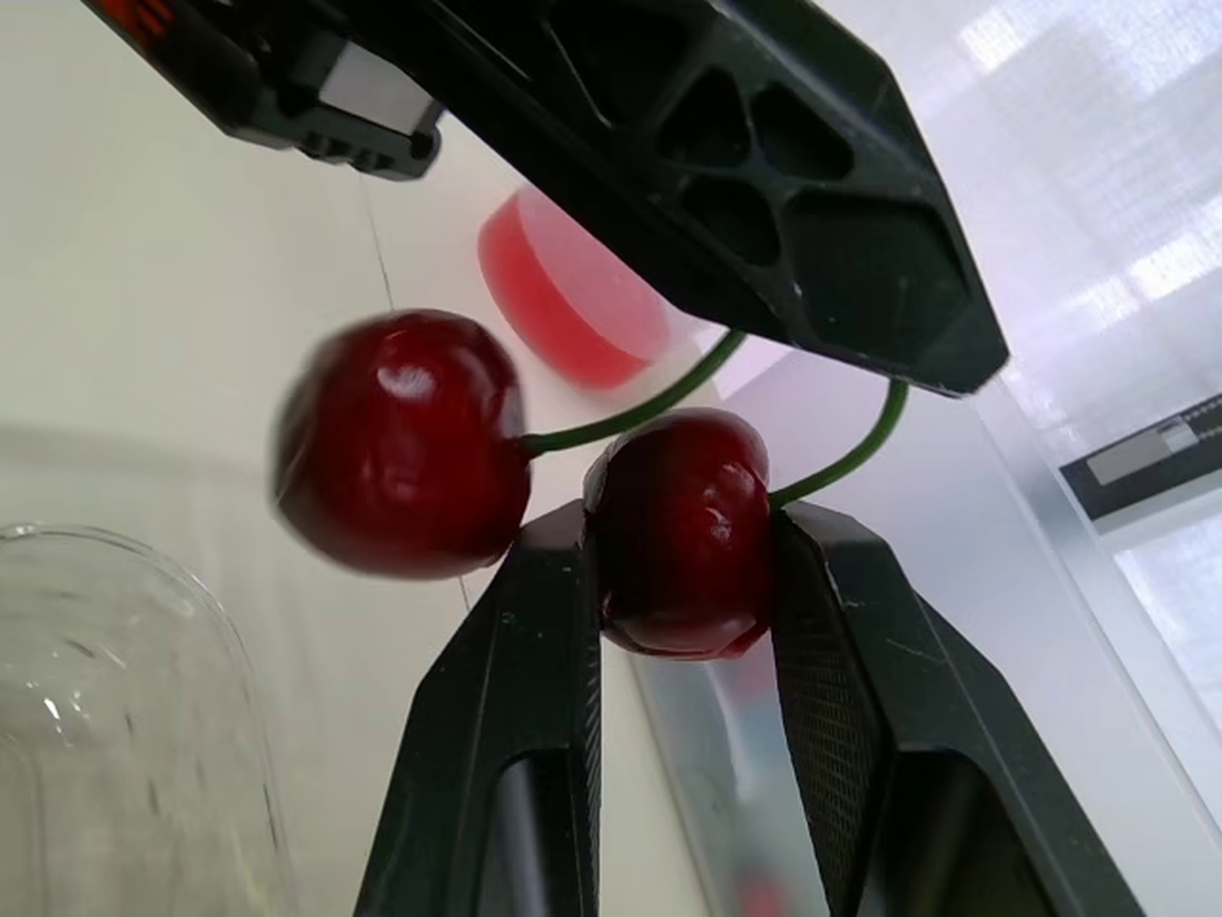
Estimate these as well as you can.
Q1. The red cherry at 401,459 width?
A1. 28 mm

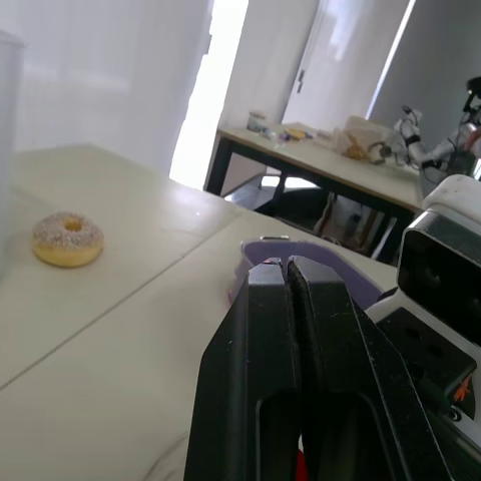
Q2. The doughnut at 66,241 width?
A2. 75 mm

